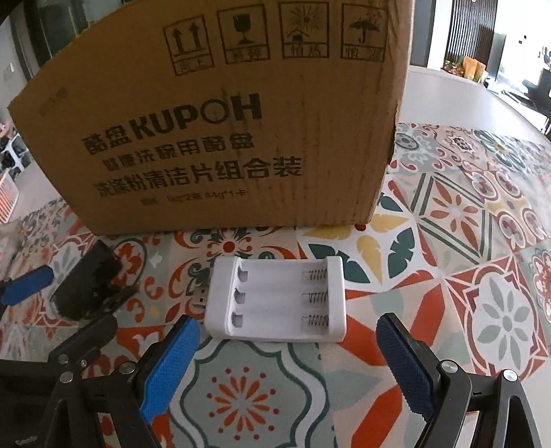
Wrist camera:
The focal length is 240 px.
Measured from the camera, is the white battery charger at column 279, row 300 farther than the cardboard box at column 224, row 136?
yes
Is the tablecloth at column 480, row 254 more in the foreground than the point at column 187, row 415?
no
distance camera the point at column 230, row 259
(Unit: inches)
~5.5 in
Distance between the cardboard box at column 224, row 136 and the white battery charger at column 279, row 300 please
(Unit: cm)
~9.0 cm
